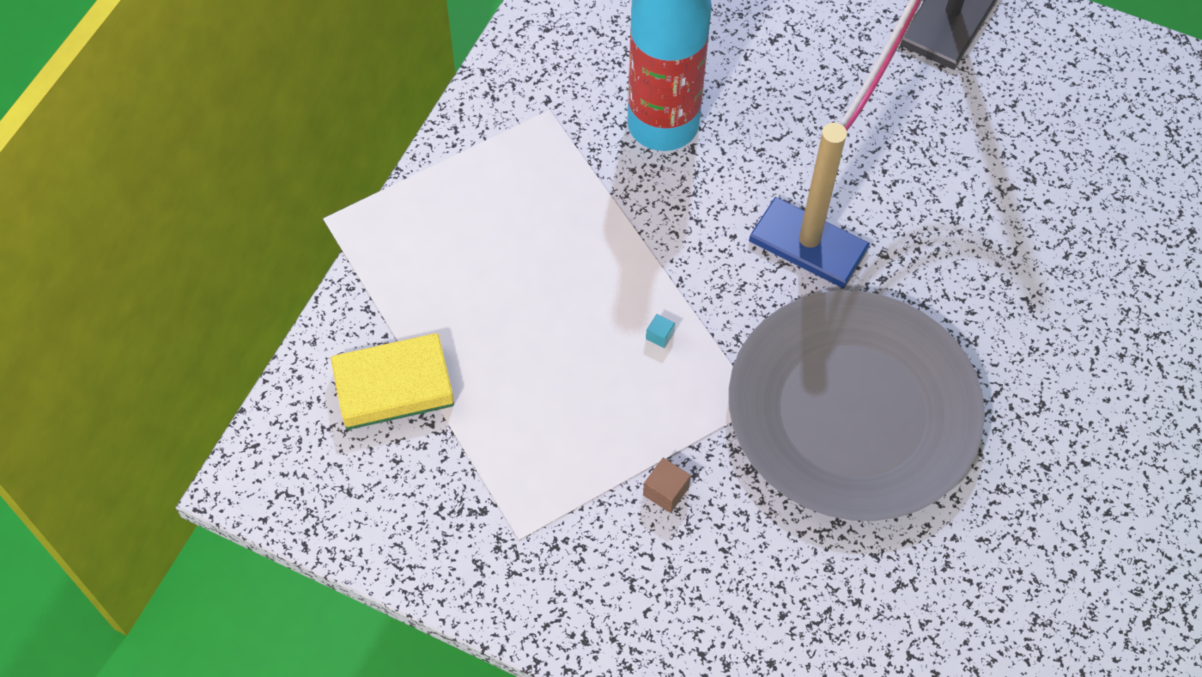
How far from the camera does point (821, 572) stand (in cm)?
143.3

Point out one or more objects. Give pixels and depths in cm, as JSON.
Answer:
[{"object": "plate", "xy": [856, 405], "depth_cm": 150.5}, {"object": "cube", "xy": [660, 331], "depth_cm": 152.2}]

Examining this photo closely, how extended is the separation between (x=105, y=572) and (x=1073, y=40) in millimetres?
1322

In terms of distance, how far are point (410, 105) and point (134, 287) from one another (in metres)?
0.675

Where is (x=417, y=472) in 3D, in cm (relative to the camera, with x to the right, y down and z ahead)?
(-17.0, 12.4, 147.6)

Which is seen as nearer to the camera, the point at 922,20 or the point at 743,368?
the point at 743,368

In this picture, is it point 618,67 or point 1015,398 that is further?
point 618,67

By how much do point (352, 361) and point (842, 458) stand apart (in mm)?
468

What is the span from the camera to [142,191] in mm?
1715

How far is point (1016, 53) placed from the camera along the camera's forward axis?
171.0cm

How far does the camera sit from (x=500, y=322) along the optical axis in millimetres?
1549

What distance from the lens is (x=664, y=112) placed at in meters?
1.588

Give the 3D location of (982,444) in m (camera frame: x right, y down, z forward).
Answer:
(0.359, 0.100, 1.493)

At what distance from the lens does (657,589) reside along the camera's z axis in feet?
4.672

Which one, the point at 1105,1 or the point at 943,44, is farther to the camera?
the point at 1105,1

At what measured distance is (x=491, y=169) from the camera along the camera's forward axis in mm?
1633

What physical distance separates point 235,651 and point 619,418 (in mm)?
879

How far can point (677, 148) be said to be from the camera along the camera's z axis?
1.648m
